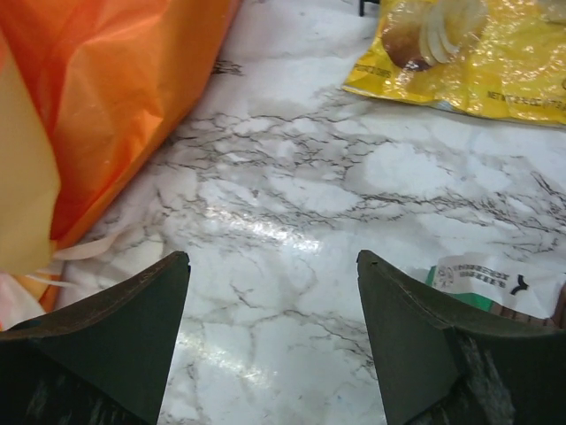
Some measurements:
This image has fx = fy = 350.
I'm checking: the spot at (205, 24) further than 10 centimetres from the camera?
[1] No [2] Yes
2
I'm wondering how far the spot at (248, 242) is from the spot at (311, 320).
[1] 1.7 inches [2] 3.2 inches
2
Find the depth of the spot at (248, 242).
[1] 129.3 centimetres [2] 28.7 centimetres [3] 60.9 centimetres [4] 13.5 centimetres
2
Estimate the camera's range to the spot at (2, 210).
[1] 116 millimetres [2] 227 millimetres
2
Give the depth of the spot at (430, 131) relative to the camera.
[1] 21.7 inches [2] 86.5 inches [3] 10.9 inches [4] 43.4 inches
3
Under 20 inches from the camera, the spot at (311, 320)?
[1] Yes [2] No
1
